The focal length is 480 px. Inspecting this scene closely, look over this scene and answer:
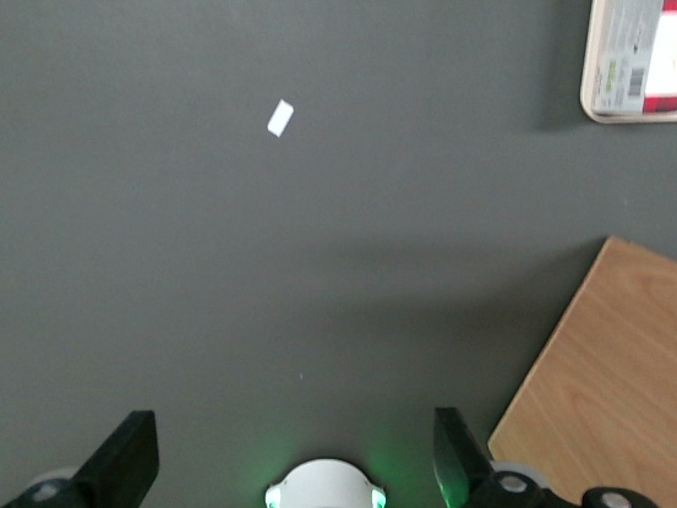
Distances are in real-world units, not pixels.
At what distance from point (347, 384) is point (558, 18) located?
533 millimetres

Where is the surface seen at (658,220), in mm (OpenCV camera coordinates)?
(414, -43, 624)

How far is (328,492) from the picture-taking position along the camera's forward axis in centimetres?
67.4

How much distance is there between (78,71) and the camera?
54.3cm

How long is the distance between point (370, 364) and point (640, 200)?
414 mm

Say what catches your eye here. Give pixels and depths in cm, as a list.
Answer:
- tray (598, 96): 56.8 cm

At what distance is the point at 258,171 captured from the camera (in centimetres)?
58.6

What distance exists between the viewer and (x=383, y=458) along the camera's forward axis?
2.382 feet

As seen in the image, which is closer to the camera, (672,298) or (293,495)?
(672,298)

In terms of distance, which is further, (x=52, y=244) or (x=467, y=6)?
(x=52, y=244)

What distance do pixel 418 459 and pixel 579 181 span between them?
46.3cm

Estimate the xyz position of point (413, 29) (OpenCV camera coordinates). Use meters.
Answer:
(0.085, -0.255, 0.543)

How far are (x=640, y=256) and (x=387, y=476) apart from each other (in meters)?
0.477

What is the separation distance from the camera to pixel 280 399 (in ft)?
2.257

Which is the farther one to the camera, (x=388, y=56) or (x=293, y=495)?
(x=293, y=495)

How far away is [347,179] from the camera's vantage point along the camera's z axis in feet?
1.946

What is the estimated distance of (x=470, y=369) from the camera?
26.87 inches

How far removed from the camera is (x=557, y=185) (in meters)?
0.605
